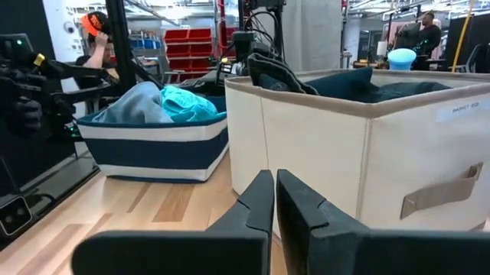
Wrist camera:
Question: For alignment with the turquoise garment seen at (187, 108), is a left correction of the hand required?
Options: No | Yes
Answer: Yes

Question: Measured only along the gripper's pointing direction, how far away from the fingertips is the turquoise garment seen at (187, 108)?
Options: 0.420m | 0.226m | 0.122m | 0.066m
Answer: 0.420m

